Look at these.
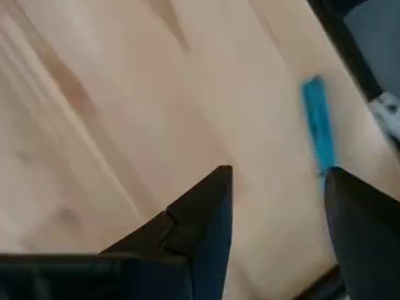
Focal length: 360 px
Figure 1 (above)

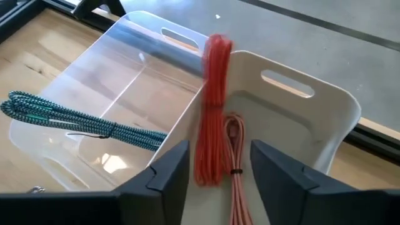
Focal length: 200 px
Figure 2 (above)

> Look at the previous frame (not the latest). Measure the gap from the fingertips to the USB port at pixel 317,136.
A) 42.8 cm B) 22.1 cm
B
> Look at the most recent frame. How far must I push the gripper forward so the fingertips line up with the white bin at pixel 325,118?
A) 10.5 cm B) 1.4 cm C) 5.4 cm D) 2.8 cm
A
